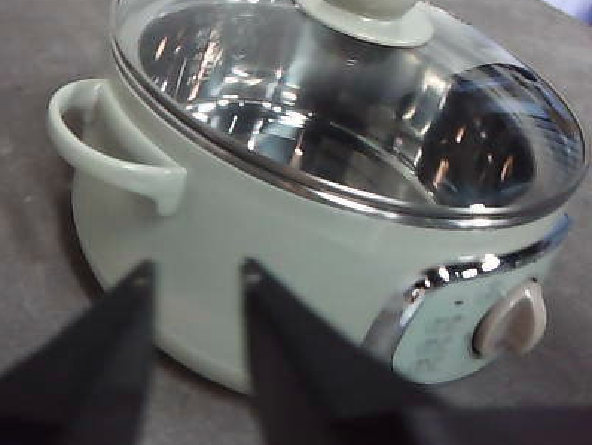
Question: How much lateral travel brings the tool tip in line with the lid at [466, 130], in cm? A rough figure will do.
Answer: 16 cm to the right.

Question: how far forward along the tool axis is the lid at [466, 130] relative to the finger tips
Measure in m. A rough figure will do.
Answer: Approximately 0.26 m.

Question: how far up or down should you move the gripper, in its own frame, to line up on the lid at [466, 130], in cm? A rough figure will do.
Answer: 6 cm down.

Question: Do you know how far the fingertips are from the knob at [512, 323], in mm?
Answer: Approximately 206 mm.

